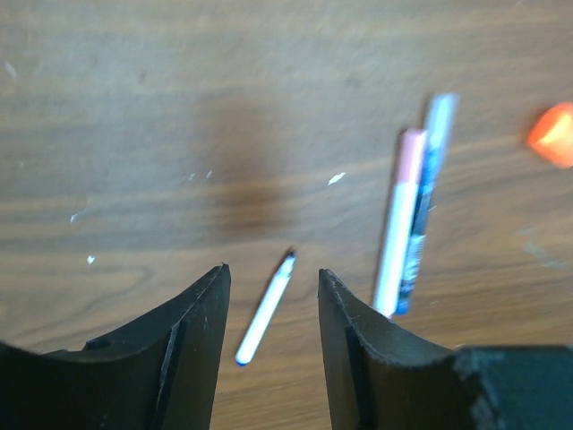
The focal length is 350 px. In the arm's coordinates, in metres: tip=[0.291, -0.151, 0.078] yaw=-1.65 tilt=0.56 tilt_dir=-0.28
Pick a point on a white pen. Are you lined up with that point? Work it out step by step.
White pen: pixel (281, 278)
Where the gripper would land: (263, 227)
Gap right in the image ≈ 0.011 m
Gap up in the image ≈ -0.032 m
Image right, in the arm's axes = (cos(yaw), sin(yaw)) = (cos(-1.65), sin(-1.65)) = (-0.079, -0.997)
Image up, in the arm's axes = (-sin(yaw), cos(yaw)) = (0.997, -0.079)
Move = gap right × image right + gap up × image up = 0.011 × (-0.079, -0.997) + (-0.032) × (0.997, -0.079) = (-0.033, -0.008) m
Target = tip + move = (0.291, -0.151) + (-0.033, -0.008) = (0.258, -0.159) m
Distance to move = √((-0.033)² + (-0.008)²) = 0.034 m
Lined up (within 0.02 m)? 0.034 ≥ 0.02, so no
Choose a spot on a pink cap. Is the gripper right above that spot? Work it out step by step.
Pink cap: pixel (408, 169)
Where the gripper would land: (263, 227)
Gap right in the image ≈ 0.084 m
Gap up in the image ≈ 0.035 m
Image right, in the arm's axes = (cos(yaw), sin(yaw)) = (cos(-1.65), sin(-1.65)) = (-0.079, -0.997)
Image up, in the arm's axes = (-sin(yaw), cos(yaw)) = (0.997, -0.079)
Move = gap right × image right + gap up × image up = 0.084 × (-0.079, -0.997) + 0.035 × (0.997, -0.079) = (0.028, -0.087) m
Target = tip + move = (0.291, -0.151) + (0.028, -0.087) = (0.319, -0.238) m
Distance to move = √(0.028² + (-0.087)²) = 0.091 m
Lined up (within 0.02 m)? 0.091 ≥ 0.02, so no
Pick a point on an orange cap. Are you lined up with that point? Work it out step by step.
Orange cap: pixel (550, 139)
Where the gripper would land: (263, 227)
Gap right in the image ≈ 0.168 m
Gap up in the image ≈ 0.053 m
Image right, in the arm's axes = (cos(yaw), sin(yaw)) = (cos(-1.65), sin(-1.65)) = (-0.079, -0.997)
Image up, in the arm's axes = (-sin(yaw), cos(yaw)) = (0.997, -0.079)
Move = gap right × image right + gap up × image up = 0.168 × (-0.079, -0.997) + 0.053 × (0.997, -0.079) = (0.040, -0.172) m
Target = tip + move = (0.291, -0.151) + (0.040, -0.172) = (0.331, -0.323) m
Distance to move = √(0.040² + (-0.172)²) = 0.177 m
Lined up (within 0.02 m)? 0.177 ≥ 0.02, so no
